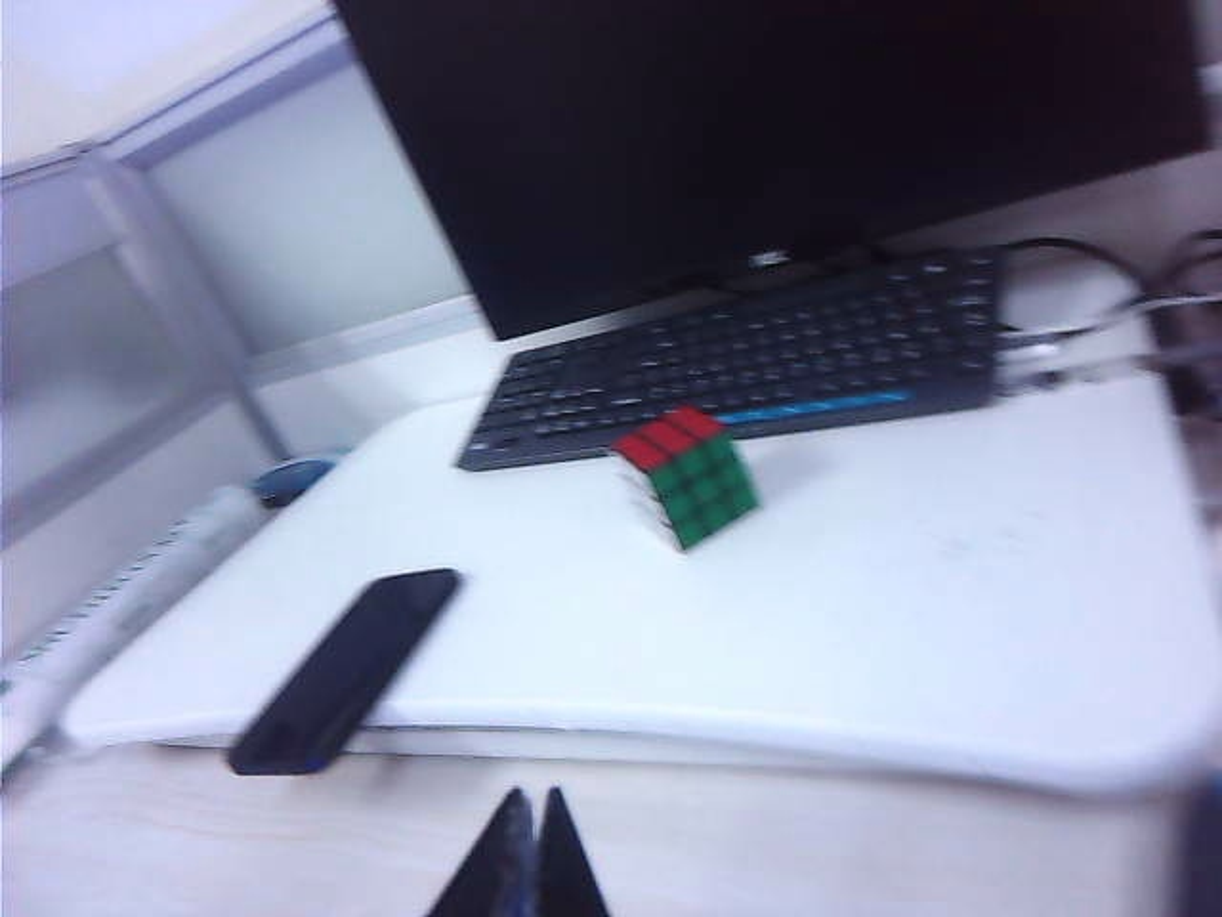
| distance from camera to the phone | 52.2 centimeters |
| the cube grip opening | 5.6 centimeters |
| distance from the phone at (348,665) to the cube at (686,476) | 23.3 centimeters |
